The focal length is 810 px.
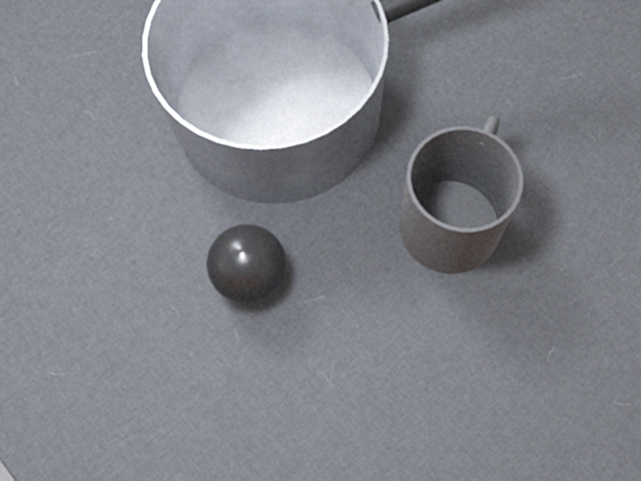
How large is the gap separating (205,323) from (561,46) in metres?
0.432

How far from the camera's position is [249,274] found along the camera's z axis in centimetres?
65.1

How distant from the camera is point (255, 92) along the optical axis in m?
0.775

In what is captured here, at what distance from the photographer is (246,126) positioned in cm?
76.2

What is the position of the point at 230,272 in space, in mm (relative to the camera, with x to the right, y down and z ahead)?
(-71, 25, 652)

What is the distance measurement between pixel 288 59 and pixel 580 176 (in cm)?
29.7

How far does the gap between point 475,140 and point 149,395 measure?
1.118 feet

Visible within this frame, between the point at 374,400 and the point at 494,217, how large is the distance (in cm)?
19.5

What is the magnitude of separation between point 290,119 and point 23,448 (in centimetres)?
36.6

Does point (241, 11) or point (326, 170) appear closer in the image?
point (326, 170)

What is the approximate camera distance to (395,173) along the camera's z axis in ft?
2.443

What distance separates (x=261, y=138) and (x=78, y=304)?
8.66 inches

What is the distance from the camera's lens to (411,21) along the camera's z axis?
0.802 m

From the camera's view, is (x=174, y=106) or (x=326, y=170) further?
(x=174, y=106)

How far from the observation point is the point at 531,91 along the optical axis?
770mm

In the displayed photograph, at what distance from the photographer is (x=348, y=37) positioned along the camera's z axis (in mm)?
773

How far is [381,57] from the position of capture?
0.698m

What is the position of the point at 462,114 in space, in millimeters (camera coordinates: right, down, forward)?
(134, -119, 764)

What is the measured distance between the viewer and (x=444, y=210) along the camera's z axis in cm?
72.6

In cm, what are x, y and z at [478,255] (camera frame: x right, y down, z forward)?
(13.1, 1.2, 67.2)
